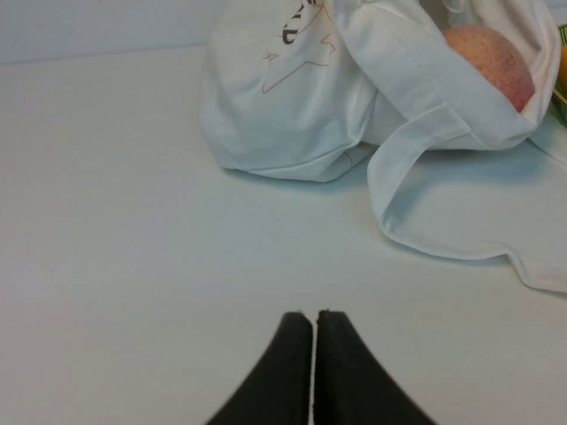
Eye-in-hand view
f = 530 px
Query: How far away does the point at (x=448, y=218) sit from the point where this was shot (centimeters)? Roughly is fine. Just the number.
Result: 35
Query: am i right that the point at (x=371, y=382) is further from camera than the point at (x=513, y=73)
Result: no
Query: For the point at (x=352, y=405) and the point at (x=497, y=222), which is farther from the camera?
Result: point at (x=497, y=222)
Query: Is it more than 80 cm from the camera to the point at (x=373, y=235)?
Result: no
